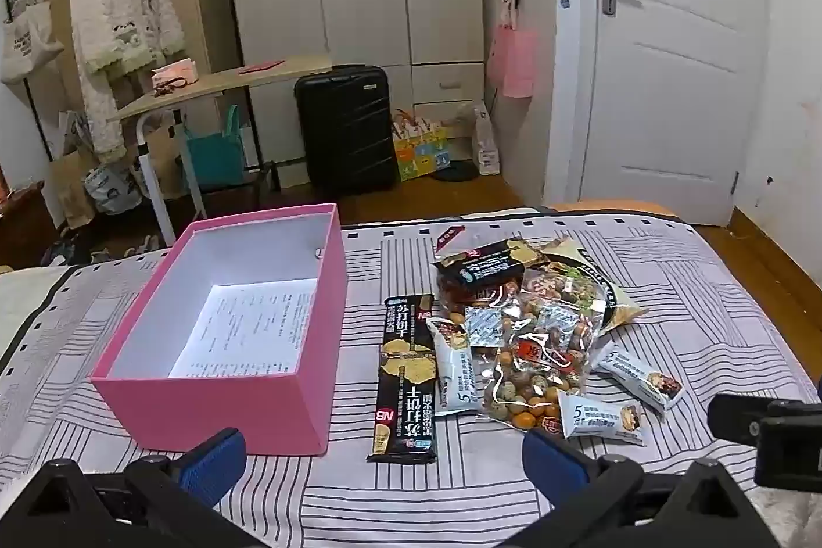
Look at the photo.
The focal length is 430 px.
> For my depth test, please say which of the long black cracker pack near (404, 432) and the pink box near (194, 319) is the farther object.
The pink box
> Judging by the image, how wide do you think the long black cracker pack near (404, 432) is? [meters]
0.052 meters
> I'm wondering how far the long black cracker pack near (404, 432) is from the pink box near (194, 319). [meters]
0.323 meters
